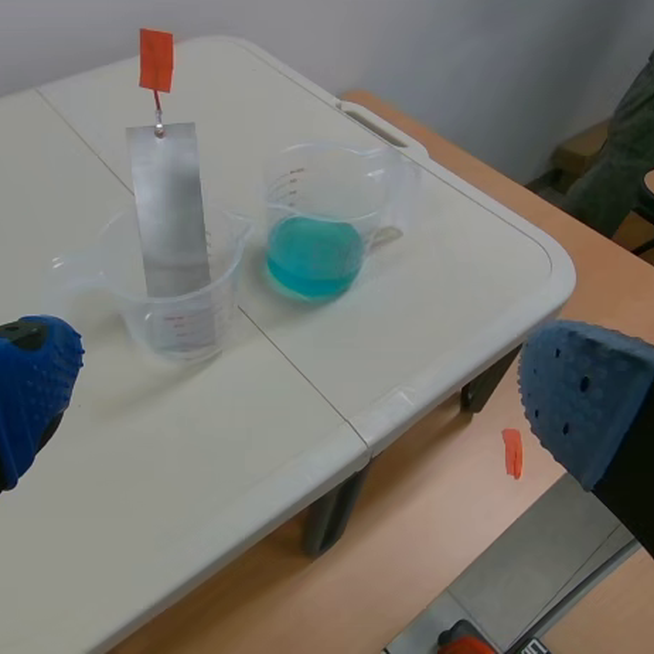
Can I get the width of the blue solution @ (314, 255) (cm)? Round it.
My estimate is 7 centimeters.
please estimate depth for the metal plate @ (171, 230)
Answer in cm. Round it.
Around 37 centimeters.
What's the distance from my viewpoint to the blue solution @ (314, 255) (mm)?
Somewhere near 407 millimeters.
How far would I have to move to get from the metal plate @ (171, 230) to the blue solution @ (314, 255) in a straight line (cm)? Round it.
11 centimeters
